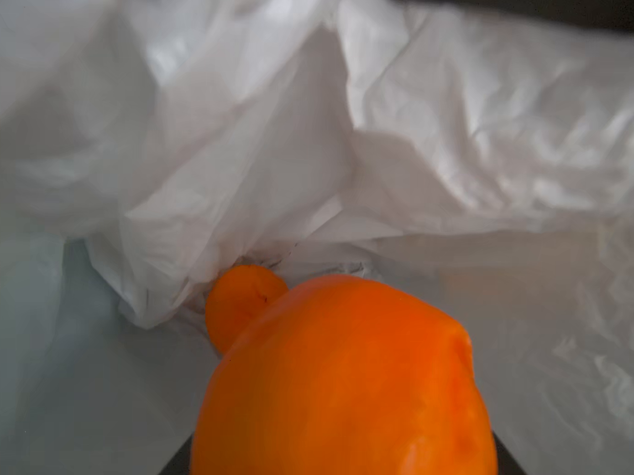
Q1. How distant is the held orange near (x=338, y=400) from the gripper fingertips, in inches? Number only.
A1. 2

